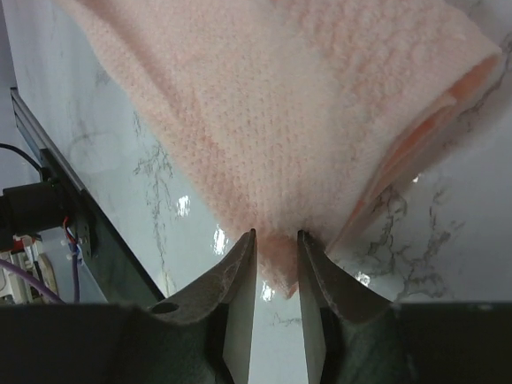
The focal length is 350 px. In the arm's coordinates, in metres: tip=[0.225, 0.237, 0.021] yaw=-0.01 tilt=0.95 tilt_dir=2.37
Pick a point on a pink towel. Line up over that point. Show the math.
Pink towel: at (292, 94)
Going straight down, the gripper lands at: (288, 236)
Offset right in the image ≈ -0.001 m
Offset up in the image ≈ 0.060 m
Image right, in the arm's axes = (cos(yaw), sin(yaw)) = (cos(-0.01), sin(-0.01)) = (1.000, -0.010)
Image up, in the arm's axes = (-sin(yaw), cos(yaw)) = (0.010, 1.000)
Move = offset right × image right + offset up × image up = -0.001 × (1.000, -0.010) + 0.060 × (0.010, 1.000) = (0.000, 0.060) m
Target = tip + move = (0.225, 0.237) + (0.000, 0.060) = (0.225, 0.297) m
Distance to move = √(0.000² + 0.060²) = 0.060 m
Lined up before moving (within 0.02 m)? 0.060 ≥ 0.02, so no
